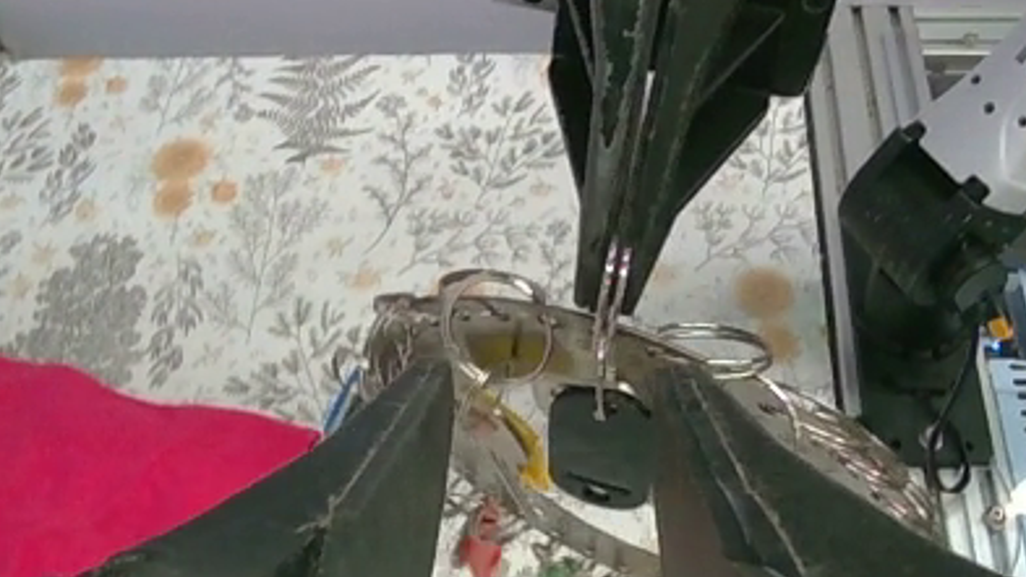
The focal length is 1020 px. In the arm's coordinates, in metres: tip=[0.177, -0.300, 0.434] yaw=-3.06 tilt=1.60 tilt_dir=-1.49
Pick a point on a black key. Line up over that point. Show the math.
Black key: pixel (601, 458)
Spot straight below the gripper: below the picture
Error right in the picture ~ 0.007 m
Error up in the picture ~ 0.012 m
Picture right, in the arm's axes = (cos(yaw), sin(yaw)) = (cos(-3.06), sin(-3.06)) = (-0.997, -0.082)
Picture up, in the arm's axes = (-sin(yaw), cos(yaw)) = (0.082, -0.997)
Move = error right * picture right + error up * picture up = 0.007 * (-0.997, -0.082) + 0.012 * (0.082, -0.997) = (-0.006, -0.013) m
New position = tip + move = (0.177, -0.300) + (-0.006, -0.013) = (0.171, -0.313) m
Length of the move = sqrt((-0.006)**2 + (-0.013)**2) = 0.014 m
Lined up before moving (within 0.02 m)? 0.014 < 0.02, so yes
